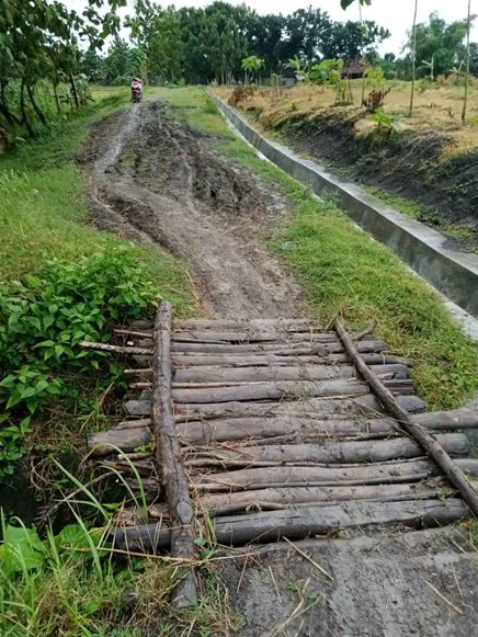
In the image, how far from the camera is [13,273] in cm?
467

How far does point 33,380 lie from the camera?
12.6 feet

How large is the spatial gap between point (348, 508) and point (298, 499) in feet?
0.99

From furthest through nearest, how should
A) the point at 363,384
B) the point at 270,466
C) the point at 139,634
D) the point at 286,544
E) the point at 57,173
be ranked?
the point at 57,173 → the point at 363,384 → the point at 270,466 → the point at 286,544 → the point at 139,634

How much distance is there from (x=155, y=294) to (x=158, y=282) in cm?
57

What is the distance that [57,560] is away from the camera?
2.29 m

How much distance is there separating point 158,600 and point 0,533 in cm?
211

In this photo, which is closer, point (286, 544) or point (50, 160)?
point (286, 544)

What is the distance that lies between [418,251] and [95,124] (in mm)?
13481

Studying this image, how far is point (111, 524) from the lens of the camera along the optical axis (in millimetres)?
2643

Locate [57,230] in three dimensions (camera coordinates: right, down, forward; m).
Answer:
(-2.34, -1.13, 5.86)

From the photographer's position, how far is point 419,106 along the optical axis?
12297 millimetres

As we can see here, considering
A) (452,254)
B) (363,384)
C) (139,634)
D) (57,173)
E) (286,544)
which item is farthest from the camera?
(57,173)

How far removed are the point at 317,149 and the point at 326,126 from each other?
1216 millimetres

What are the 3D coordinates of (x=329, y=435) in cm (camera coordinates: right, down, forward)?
(67, 87, 341)

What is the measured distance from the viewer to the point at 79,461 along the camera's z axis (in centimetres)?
367

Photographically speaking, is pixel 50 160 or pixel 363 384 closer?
pixel 363 384

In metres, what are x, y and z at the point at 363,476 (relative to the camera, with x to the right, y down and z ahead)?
(0.84, 1.06, 3.09)

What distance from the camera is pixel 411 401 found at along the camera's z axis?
12.4 ft

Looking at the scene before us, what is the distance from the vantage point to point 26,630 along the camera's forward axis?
2.03m

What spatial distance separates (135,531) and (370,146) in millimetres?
10038

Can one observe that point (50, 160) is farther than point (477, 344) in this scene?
Yes

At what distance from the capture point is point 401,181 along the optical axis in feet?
28.5
